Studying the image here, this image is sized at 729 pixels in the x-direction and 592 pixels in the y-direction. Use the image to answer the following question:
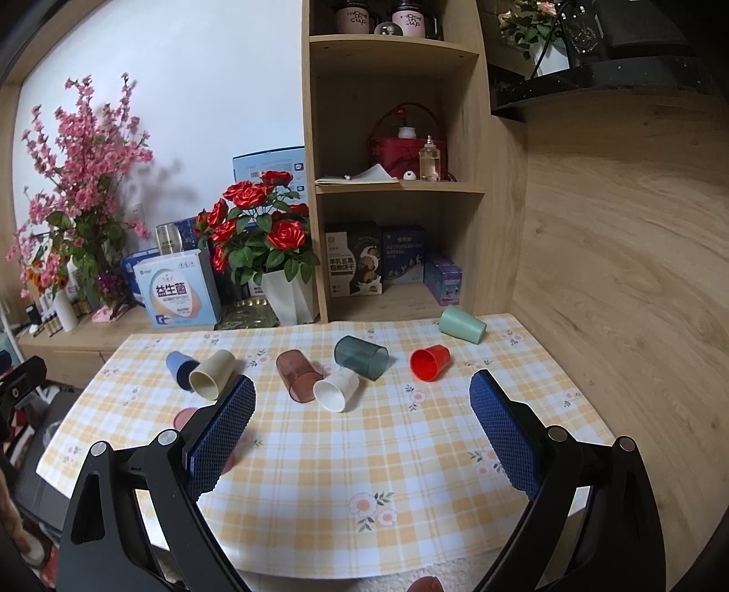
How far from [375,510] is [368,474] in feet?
0.21

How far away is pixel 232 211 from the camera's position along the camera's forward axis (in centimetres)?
56.7

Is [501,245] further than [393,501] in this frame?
Yes

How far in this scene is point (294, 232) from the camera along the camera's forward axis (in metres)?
0.59

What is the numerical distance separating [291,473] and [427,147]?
77.9 cm

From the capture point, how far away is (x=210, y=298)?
2.616 feet

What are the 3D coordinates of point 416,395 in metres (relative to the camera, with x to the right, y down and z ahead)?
(0.108, 0.177, 0.512)

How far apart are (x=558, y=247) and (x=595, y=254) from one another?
0.398 feet

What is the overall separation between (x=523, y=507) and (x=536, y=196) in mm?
678

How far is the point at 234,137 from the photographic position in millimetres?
829

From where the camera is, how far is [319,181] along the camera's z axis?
57.9 centimetres

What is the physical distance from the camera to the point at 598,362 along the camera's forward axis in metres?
0.41

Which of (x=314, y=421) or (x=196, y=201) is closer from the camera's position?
(x=314, y=421)

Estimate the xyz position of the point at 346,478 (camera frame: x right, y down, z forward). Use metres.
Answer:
(-0.019, 0.260, 0.361)

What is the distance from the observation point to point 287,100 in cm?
78.6

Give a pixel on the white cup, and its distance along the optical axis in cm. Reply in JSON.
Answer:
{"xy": [336, 390], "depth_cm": 49.4}

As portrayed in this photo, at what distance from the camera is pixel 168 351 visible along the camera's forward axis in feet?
2.14

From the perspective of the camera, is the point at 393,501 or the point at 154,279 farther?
the point at 154,279
